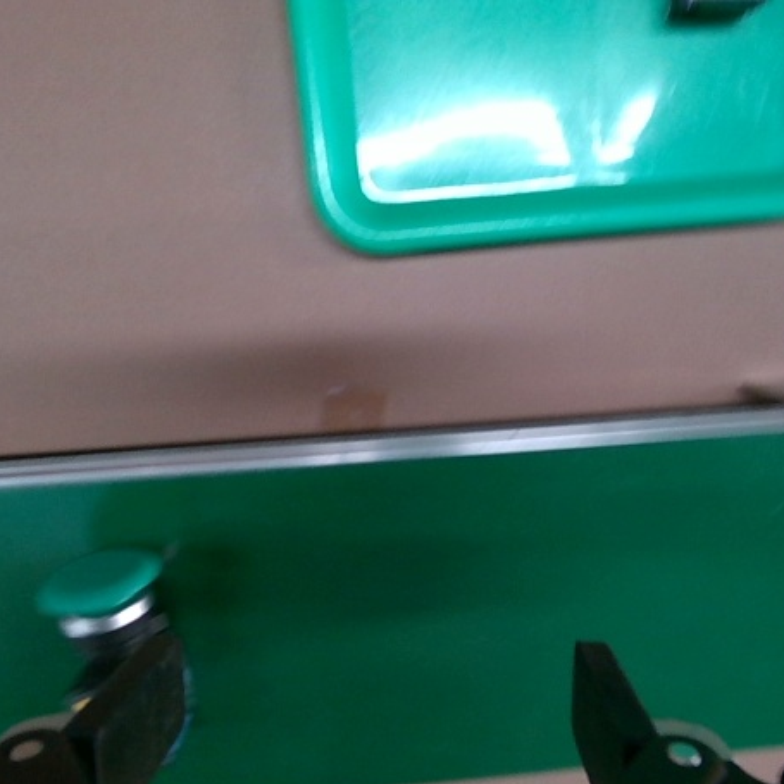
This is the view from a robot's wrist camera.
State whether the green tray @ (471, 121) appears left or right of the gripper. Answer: right
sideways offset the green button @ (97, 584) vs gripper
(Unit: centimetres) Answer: left by 10.7 cm
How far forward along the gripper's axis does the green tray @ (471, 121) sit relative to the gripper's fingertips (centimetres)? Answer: roughly 14.6 cm
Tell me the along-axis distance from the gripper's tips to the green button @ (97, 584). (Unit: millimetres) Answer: roughly 73 mm
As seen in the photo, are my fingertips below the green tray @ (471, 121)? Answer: yes
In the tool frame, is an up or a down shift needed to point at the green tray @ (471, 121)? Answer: up
